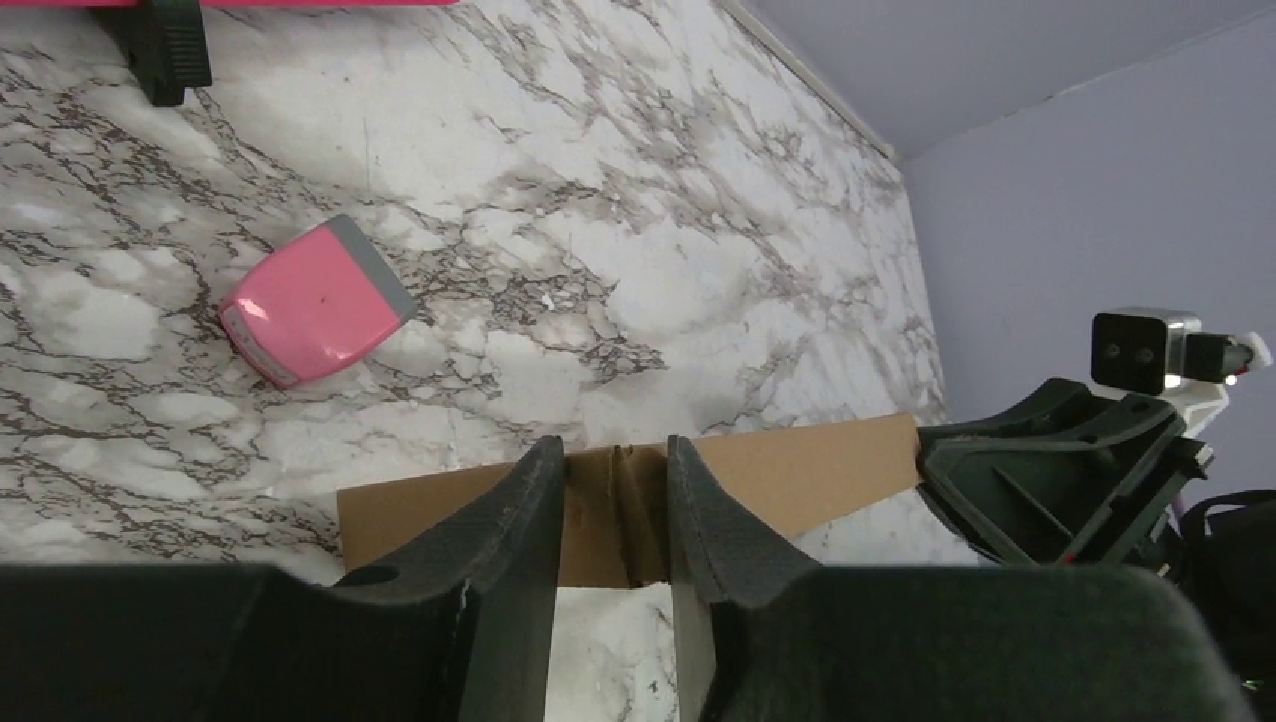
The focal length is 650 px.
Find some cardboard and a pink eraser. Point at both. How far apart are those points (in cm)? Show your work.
Cardboard: at (804, 474), depth ≈ 19.7 cm
Pink eraser: at (321, 301), depth ≈ 21.0 cm
Gap across the image ≈ 16.2 cm
Depth gap = 21.0 - 19.7 = 1.3 cm
Distance = sqrt(gap across the image^2 + depth gap^2) = sqrt(16.2^2 + 1.3^2) = 16.3 cm
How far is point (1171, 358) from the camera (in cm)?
31.5
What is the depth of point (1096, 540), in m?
0.29
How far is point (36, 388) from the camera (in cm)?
16.9
